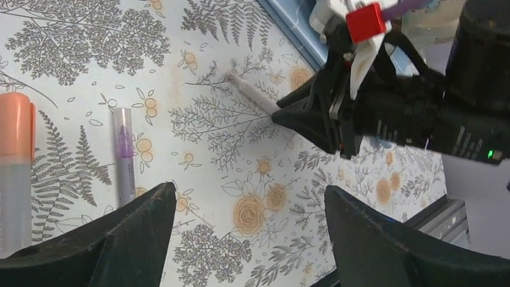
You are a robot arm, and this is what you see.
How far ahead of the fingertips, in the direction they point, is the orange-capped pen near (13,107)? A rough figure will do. Approx. 7 centimetres.
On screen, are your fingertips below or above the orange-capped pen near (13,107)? Below.
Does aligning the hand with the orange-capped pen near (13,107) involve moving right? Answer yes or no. No.
